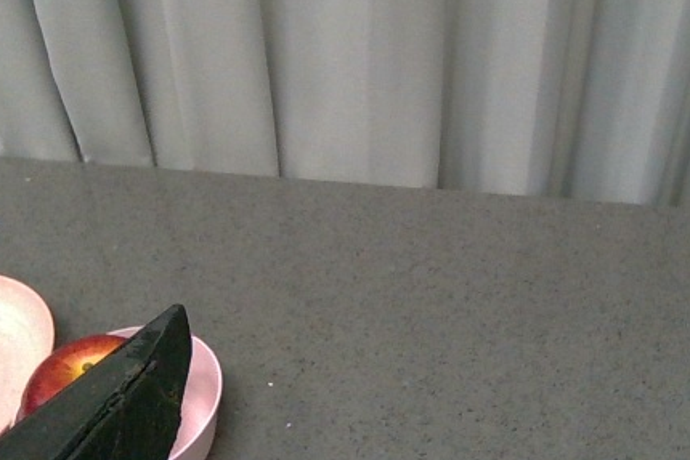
**Question:** in gripper-cam coordinates, is the apple an up move or a down move?
A) up B) down
**Answer:** B

**Question:** Operator question: is the apple to the gripper's left in this view?
A) Yes B) No
**Answer:** A

**Question:** Is the apple still farther away than 36cm along the line the tool tip is pointing?
A) No B) Yes
**Answer:** A

